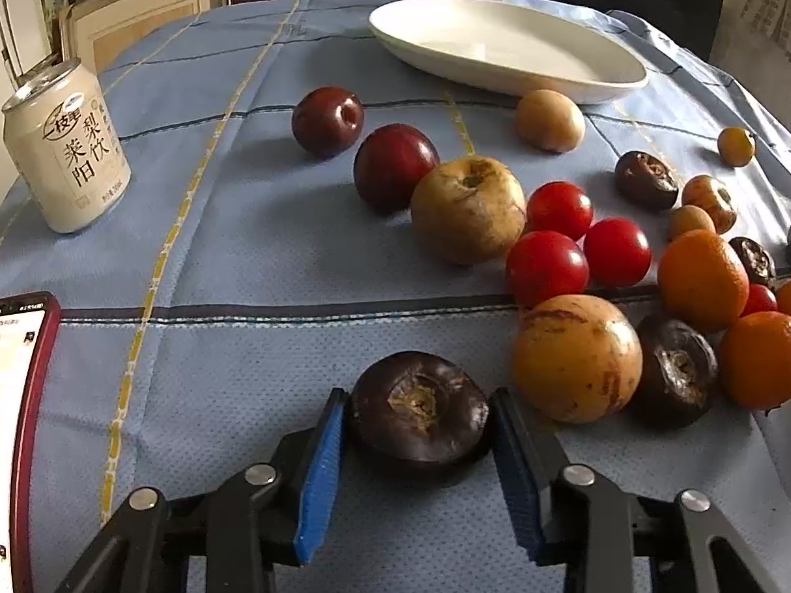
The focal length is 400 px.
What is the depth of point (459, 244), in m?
0.149
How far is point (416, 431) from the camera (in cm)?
10.4
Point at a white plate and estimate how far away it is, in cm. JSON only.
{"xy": [487, 43], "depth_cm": 33.5}
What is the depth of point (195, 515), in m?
0.063
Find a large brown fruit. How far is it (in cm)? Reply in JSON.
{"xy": [469, 205], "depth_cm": 14.4}
